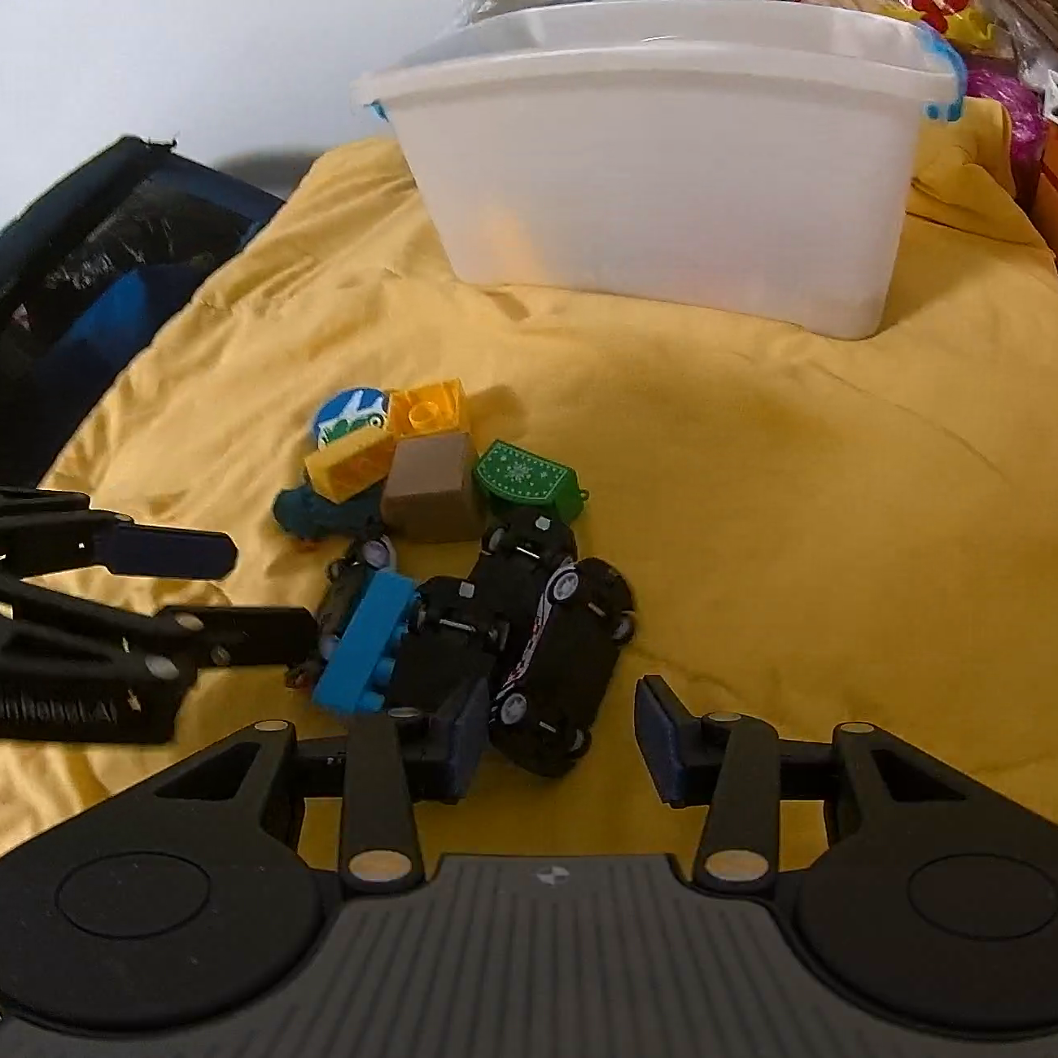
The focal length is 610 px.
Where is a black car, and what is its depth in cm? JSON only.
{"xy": [549, 699], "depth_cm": 15.6}
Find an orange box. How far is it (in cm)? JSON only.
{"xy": [350, 465], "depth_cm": 22.0}
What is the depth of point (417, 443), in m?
0.221
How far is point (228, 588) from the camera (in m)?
0.228
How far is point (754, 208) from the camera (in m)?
0.218
